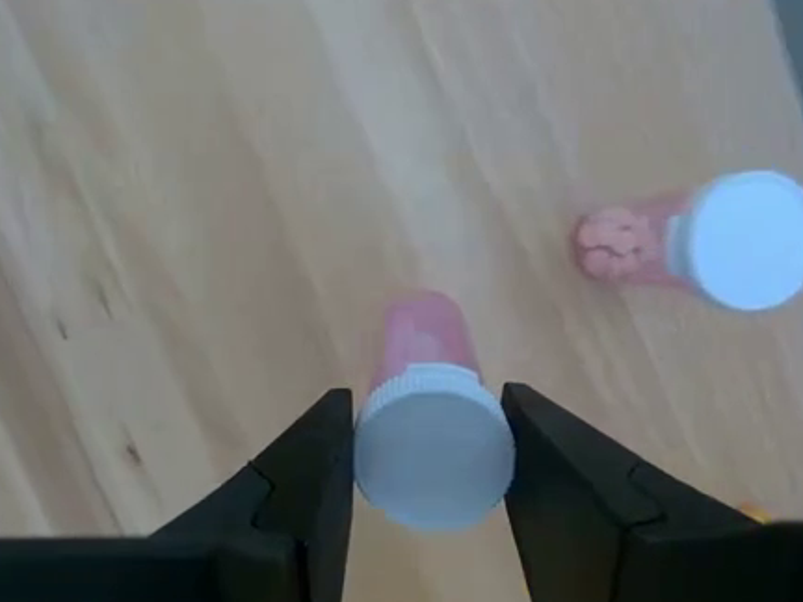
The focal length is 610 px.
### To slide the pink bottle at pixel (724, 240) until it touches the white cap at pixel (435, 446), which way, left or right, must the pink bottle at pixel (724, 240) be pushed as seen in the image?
left

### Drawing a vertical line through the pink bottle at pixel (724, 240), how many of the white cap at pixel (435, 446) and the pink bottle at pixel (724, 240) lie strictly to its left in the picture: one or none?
one

